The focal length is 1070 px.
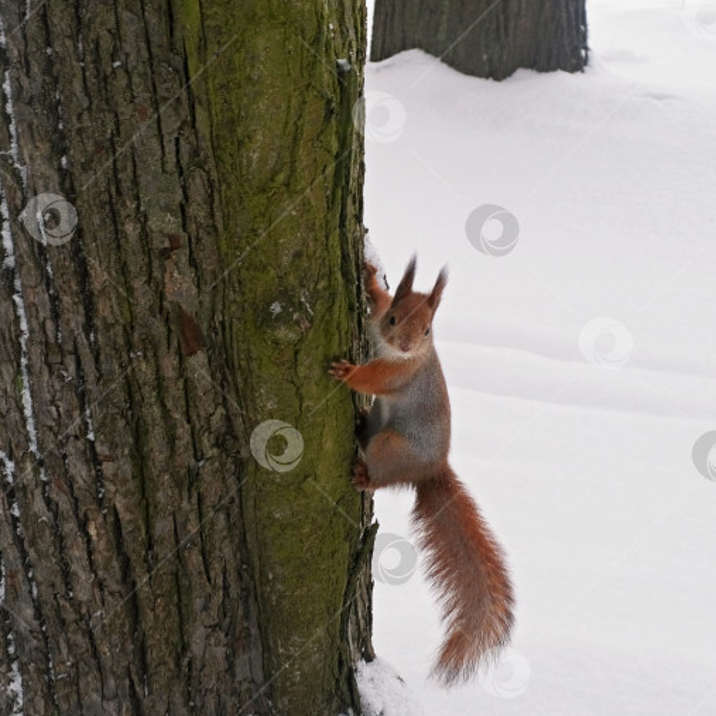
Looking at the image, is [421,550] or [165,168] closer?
[165,168]

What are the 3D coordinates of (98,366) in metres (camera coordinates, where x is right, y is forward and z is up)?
(-0.40, 1.63, -0.01)

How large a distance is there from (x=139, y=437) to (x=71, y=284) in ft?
0.87

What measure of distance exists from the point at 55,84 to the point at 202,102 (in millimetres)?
201

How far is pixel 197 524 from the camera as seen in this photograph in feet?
5.80

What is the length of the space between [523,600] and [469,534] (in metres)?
0.89

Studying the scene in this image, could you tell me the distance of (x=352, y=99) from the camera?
1634 millimetres

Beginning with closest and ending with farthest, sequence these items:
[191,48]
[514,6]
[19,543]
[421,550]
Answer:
[191,48] → [19,543] → [421,550] → [514,6]

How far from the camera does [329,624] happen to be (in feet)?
6.39

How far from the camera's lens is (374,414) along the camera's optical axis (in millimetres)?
2295

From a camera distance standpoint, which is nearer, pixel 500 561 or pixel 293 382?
pixel 293 382

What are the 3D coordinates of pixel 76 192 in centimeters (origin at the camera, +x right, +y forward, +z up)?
(-40, 153, 24)

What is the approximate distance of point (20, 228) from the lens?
1565mm

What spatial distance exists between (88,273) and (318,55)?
46cm

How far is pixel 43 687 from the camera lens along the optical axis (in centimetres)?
183

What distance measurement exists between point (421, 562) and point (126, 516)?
78cm

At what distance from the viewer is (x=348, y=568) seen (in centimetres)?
194

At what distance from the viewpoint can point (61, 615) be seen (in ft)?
5.84

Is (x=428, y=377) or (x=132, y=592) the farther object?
(x=428, y=377)

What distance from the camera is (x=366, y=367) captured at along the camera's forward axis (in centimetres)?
193

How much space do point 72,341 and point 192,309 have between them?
0.61 ft

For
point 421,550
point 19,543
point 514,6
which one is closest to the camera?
point 19,543

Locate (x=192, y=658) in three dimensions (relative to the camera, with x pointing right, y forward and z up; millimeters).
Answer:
(-284, 1843, -517)
